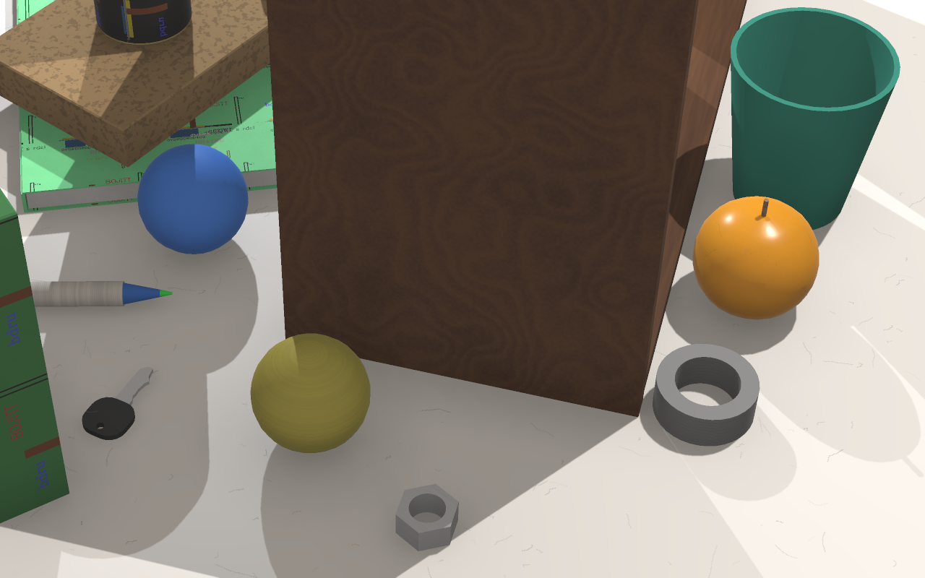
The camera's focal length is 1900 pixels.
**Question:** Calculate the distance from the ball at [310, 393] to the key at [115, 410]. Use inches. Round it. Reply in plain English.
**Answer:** That's roughly 4 inches.

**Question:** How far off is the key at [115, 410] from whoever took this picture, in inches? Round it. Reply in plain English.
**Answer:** 36 inches from the camera.

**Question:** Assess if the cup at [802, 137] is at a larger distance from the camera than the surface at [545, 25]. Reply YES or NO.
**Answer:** YES

